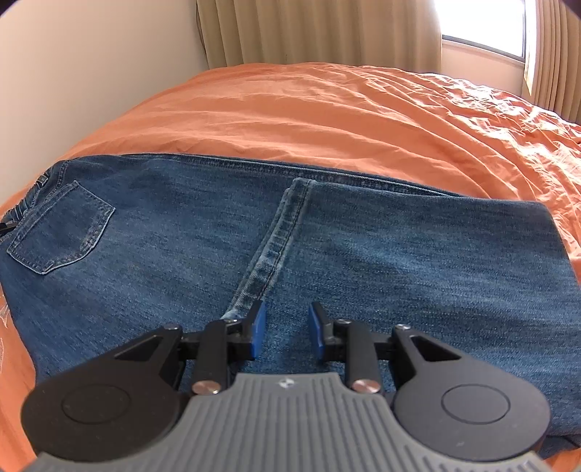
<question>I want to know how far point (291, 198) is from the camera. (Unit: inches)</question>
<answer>9.1 inches</answer>
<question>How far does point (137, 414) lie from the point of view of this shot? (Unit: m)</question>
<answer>0.043 metres</answer>
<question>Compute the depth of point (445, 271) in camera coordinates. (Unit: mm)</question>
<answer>165 millimetres</answer>
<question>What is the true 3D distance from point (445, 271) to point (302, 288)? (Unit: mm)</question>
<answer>100 millimetres</answer>
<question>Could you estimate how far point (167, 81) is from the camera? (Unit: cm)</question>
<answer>127.4 centimetres</answer>
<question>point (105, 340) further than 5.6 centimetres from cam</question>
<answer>yes</answer>
